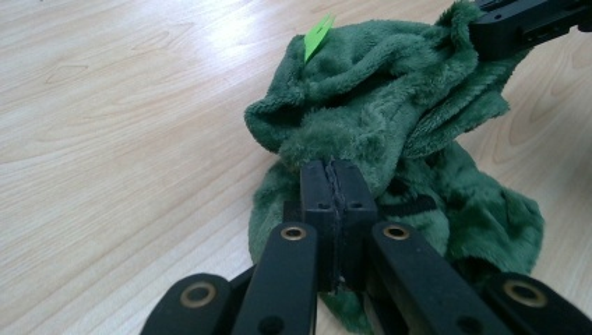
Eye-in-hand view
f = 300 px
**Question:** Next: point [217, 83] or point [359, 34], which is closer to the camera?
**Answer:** Point [359, 34]

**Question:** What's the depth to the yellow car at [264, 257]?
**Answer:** The camera can't see the yellow car from here.

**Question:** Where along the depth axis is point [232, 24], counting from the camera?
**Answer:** 0.288 m

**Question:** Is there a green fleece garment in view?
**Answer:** Yep

